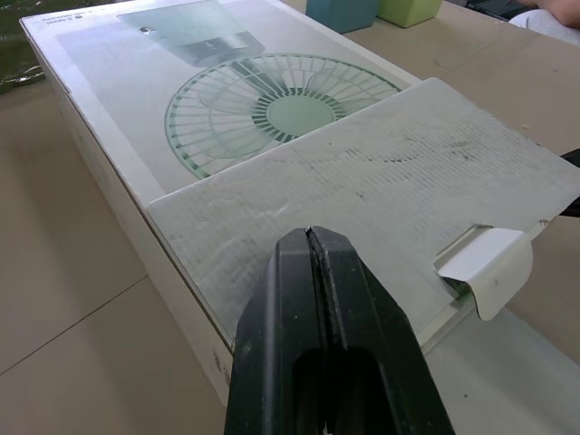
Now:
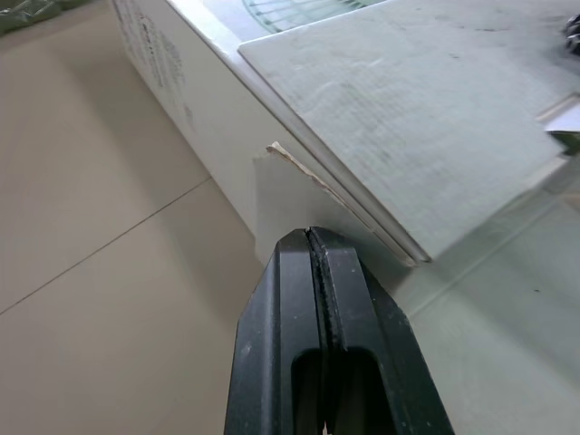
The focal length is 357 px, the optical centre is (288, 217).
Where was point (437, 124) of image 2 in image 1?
hidden
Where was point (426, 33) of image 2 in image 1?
[335, 170]
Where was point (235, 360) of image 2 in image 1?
on the gripper
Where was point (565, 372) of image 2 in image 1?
out of view
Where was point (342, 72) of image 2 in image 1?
[245, 224]
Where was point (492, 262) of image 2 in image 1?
hidden
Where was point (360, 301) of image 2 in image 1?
on the gripper
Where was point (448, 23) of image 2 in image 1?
[358, 155]
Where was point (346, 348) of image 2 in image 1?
on the gripper
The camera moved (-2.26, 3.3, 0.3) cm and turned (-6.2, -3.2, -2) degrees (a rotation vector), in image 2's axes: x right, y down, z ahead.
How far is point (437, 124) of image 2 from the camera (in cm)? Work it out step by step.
In image 1: hidden, so can't triangulate
Estimated depth ~ 9.6 cm
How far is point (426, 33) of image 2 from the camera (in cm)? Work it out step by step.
In image 1: (335, 170)
Lens distortion: small
Without the rotation = (335, 170) rotated by (6.2, 3.2, 2) degrees = (359, 131)
Shift in y = 131 - 33 = 98 px
Pixels from centre = 131 - 217 = -86 px
Depth = (focal length * move down - pixels from centre * move ahead) / shift = (357 * 3.3 - (-86) * 0.3) / 98 = (1178.1 - (-25.8)) / 98 = 1203.9 / 98 = 12.3 cm
